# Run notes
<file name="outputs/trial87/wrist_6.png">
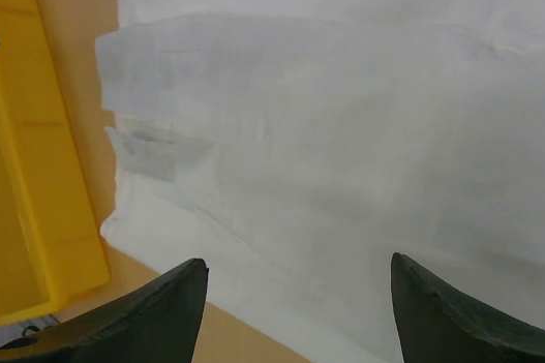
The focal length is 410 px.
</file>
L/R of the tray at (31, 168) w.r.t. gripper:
left
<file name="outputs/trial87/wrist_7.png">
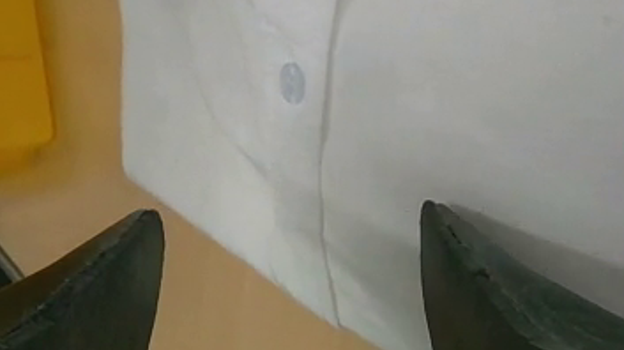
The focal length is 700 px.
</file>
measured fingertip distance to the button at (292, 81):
8 cm
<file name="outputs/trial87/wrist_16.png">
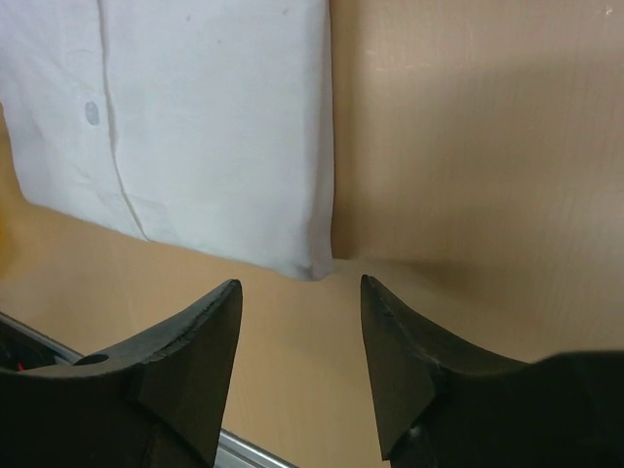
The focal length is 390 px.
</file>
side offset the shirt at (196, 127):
left by 5 cm
